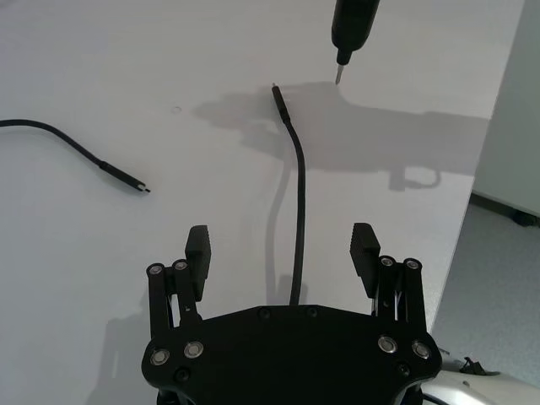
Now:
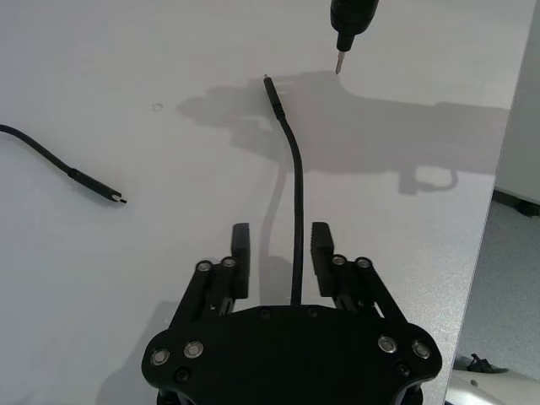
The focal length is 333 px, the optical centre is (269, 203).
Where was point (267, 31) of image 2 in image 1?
[275, 45]
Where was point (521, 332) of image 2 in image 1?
[515, 339]
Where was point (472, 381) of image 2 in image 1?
[464, 382]
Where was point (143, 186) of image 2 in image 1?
[164, 178]
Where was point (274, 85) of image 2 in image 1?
[281, 93]
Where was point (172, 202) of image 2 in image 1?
[190, 192]
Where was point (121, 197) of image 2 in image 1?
[146, 187]
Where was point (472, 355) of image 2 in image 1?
[465, 358]
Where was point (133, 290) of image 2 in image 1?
hidden
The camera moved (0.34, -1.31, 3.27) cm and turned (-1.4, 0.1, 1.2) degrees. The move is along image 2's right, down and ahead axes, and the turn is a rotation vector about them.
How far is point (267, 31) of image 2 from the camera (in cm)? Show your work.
Same point in image 1: (275, 45)
Lens distortion: small
Without the rotation = (275, 45) rotated by (1.4, -0.1, -1.2) degrees = (271, 35)
Parallax in x = 271 − 267 = 4 px, too small to triangulate
Depth by eye ≈ 34.8 cm
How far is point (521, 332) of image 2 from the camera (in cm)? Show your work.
Same point in image 1: (515, 339)
Lens distortion: small
Without the rotation = (515, 339) rotated by (1.4, -0.1, -1.2) degrees = (514, 324)
Parallax in y = 324 − 332 = -8 px, too small to triangulate
Depth by eye ≈ 93.6 cm
